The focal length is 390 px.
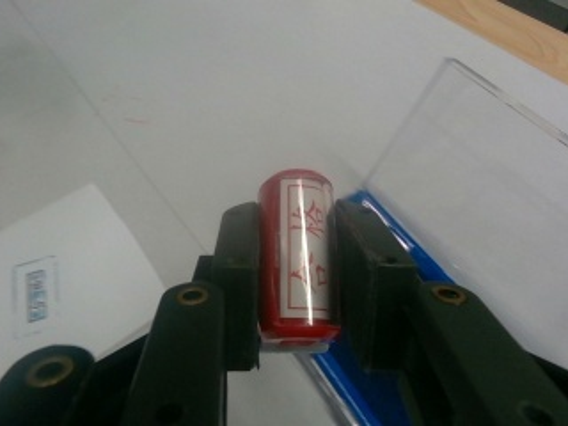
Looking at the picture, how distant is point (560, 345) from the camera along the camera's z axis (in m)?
0.20

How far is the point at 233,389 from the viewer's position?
7.32 inches

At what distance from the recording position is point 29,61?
0.31 meters

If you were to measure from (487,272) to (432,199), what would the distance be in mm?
53

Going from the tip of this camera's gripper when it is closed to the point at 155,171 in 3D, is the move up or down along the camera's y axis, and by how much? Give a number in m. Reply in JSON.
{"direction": "up", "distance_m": 0.034}

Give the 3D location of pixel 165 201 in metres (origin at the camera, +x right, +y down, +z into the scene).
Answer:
(-0.075, -0.007, 0.242)

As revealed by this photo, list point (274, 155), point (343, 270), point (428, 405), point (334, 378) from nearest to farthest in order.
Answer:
point (428, 405) < point (343, 270) < point (334, 378) < point (274, 155)

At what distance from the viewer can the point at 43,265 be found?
8.47 inches

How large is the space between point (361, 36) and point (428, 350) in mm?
327

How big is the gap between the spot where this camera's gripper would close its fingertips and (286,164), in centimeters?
15.3

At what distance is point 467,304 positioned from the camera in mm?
69

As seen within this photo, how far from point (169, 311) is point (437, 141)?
0.19m

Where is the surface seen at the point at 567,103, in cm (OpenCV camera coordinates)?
(21.1, -8.2, 29.9)

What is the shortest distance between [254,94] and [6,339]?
22.4 centimetres

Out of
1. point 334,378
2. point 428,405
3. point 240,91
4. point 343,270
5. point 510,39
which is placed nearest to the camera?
point 428,405

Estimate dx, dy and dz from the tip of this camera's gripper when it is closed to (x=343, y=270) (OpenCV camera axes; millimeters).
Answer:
(11, 7, -24)

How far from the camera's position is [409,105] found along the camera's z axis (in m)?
0.29

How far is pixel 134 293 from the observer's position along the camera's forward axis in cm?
20.9

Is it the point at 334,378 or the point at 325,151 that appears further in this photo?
the point at 325,151

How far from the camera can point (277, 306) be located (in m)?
0.09

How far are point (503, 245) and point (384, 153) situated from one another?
9.2 centimetres

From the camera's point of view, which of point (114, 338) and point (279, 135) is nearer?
point (114, 338)

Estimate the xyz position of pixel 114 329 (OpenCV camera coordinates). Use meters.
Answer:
(-0.089, 0.061, 0.198)

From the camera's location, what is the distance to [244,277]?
7.4 centimetres

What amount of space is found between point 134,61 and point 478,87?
0.859ft

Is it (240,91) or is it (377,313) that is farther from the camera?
(240,91)

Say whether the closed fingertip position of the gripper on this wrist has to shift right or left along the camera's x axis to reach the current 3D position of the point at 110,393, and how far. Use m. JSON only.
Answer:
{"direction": "left", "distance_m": 0.031}
